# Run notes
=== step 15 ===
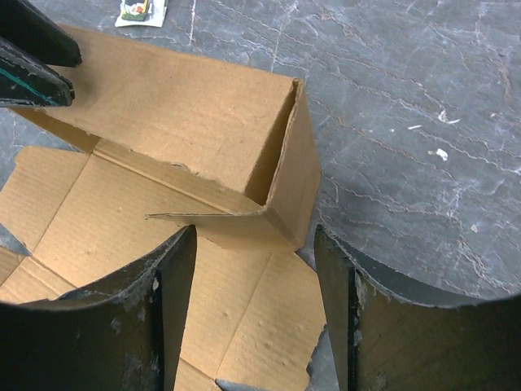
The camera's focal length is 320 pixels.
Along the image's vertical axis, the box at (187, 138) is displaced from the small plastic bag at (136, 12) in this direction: down.
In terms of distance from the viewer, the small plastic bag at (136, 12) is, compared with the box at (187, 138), farther.
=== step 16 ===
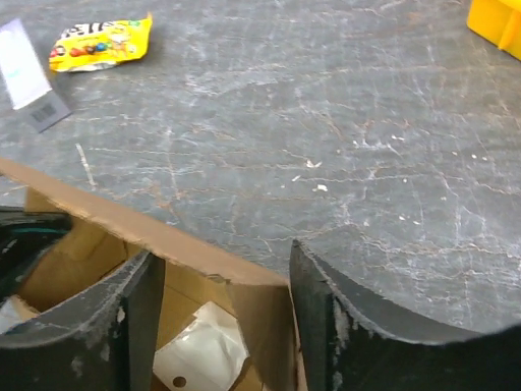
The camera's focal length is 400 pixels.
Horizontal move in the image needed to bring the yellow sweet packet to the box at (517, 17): right.
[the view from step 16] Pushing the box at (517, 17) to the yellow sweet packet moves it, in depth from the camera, farther
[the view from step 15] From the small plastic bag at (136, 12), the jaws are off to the right as seen in the photo.
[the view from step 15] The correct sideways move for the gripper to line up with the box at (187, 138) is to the left.
